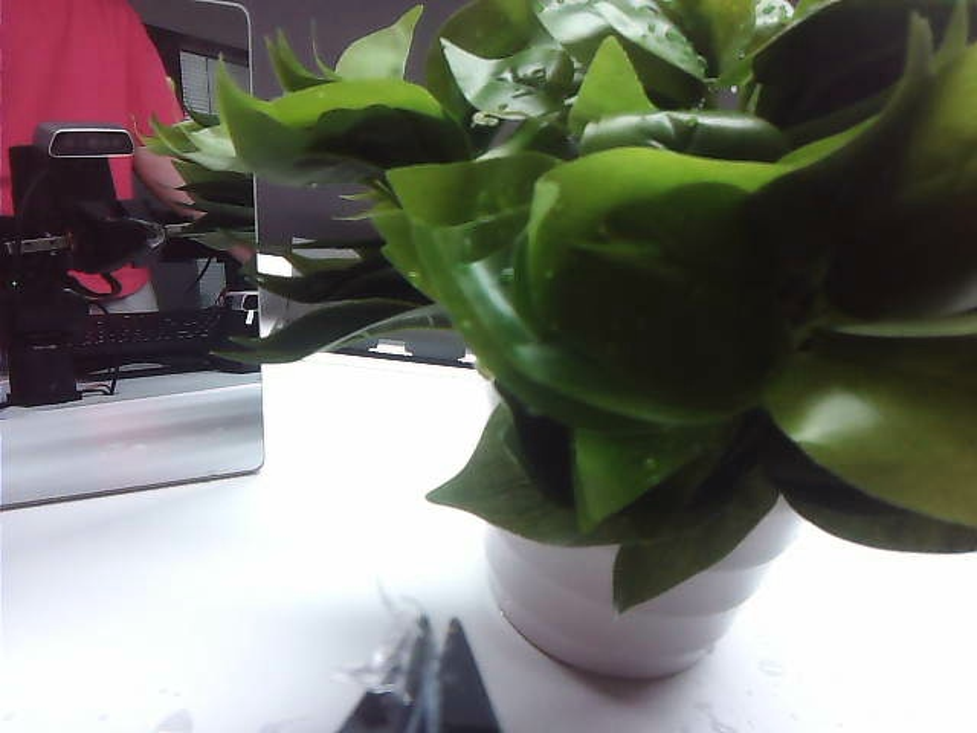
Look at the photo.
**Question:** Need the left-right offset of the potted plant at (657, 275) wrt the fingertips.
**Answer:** Approximately 4 centimetres right.

